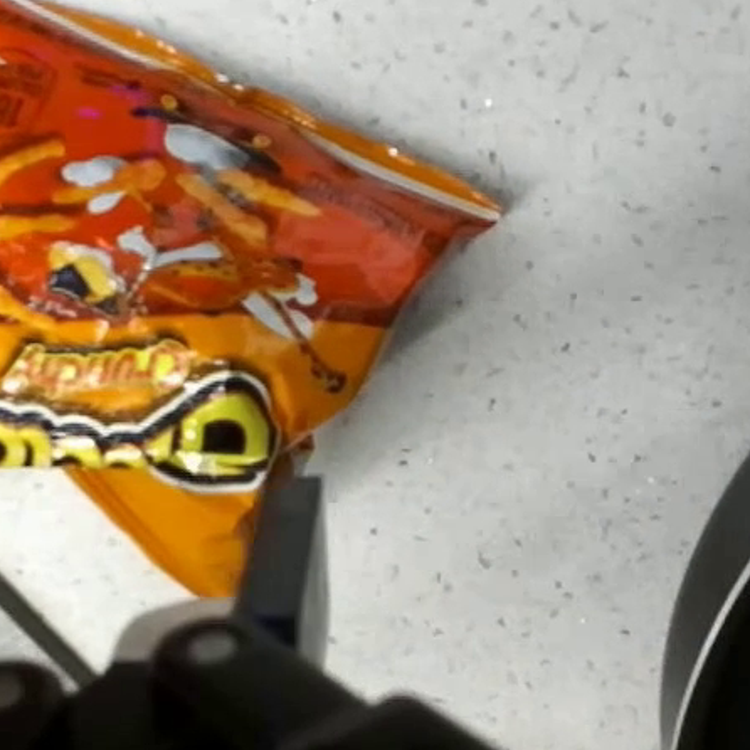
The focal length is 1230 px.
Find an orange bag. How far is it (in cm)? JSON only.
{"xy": [165, 310], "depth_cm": 23.3}
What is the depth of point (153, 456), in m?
0.23
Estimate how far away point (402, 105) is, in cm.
27.8
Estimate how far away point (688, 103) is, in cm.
28.1
